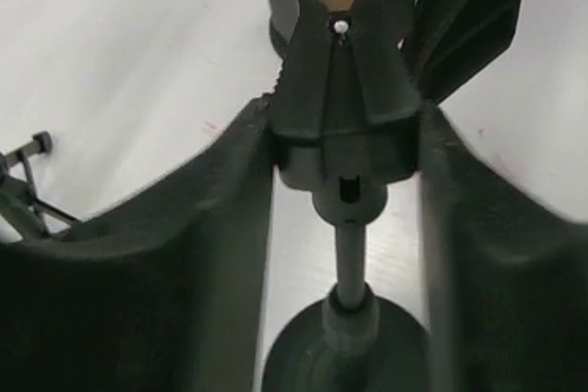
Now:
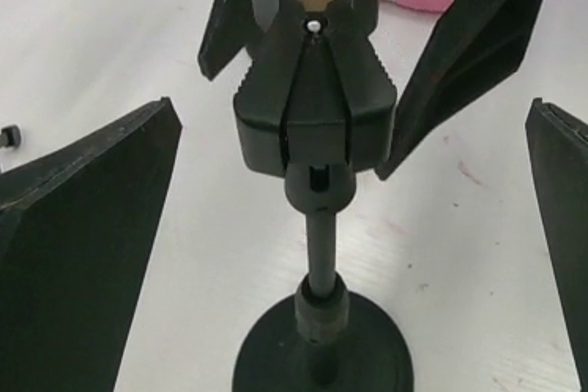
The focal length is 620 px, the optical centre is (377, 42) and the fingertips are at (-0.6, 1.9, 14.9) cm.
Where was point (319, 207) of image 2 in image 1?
[348, 218]
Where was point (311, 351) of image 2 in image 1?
[340, 362]
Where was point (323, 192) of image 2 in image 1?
[354, 203]
